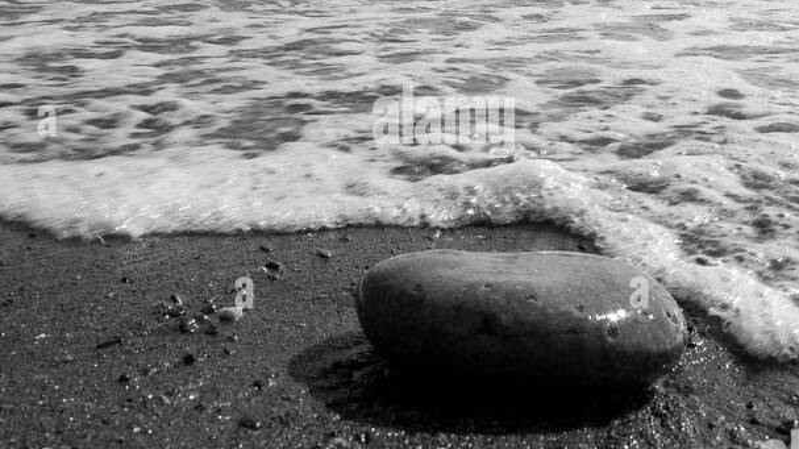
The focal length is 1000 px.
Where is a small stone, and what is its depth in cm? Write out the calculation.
Position in the image: (521, 319)
Edges: (357, 304), (683, 333)
Size in the image = √((683 − 357)² + (333 − 304)²) = 327 px
Real size ≈ 17.0 cm
Distance = focal length × real size / size in the image = 1000 × 17.0 / 327 = 52.0 cm
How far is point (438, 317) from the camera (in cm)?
52.0
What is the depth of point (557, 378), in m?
0.509
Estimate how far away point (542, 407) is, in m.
0.515
